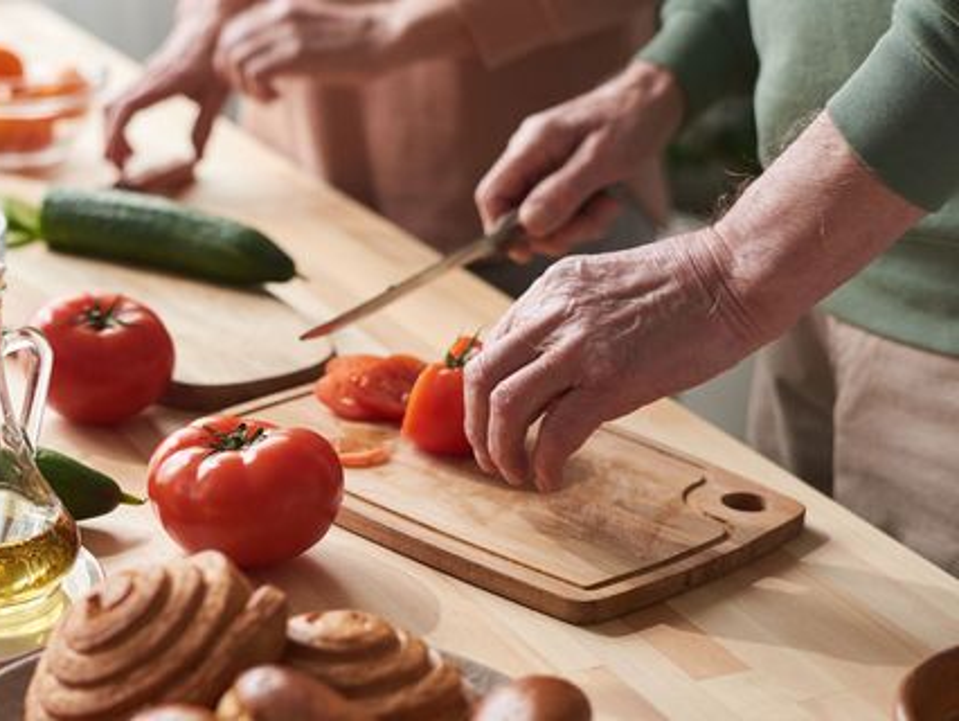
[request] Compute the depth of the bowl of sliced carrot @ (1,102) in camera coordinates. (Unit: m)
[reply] 1.949 m
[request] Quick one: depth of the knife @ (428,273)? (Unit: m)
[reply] 1.610 m
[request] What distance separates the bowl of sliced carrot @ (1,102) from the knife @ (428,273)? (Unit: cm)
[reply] 44.6 cm
